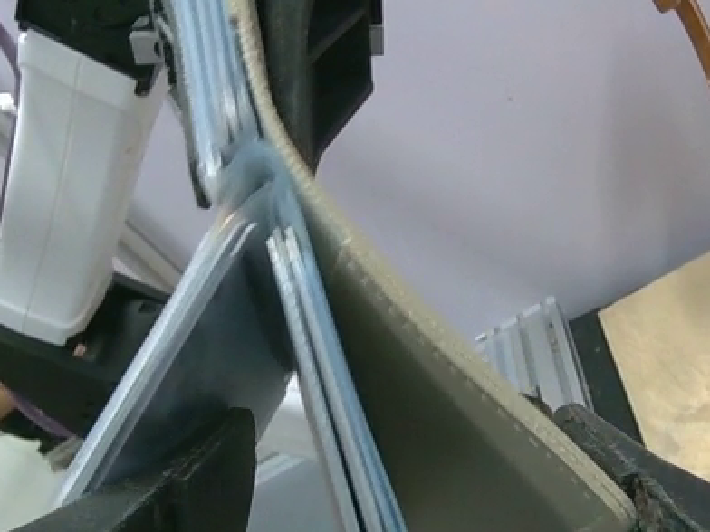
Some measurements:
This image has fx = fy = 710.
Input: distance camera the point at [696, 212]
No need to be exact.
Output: 69 cm
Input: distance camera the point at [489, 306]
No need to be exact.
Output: 78 cm
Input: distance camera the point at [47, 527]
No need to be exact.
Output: 8 cm
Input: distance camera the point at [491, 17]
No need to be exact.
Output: 62 cm
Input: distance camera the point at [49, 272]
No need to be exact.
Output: 39 cm
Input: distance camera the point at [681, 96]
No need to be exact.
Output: 64 cm
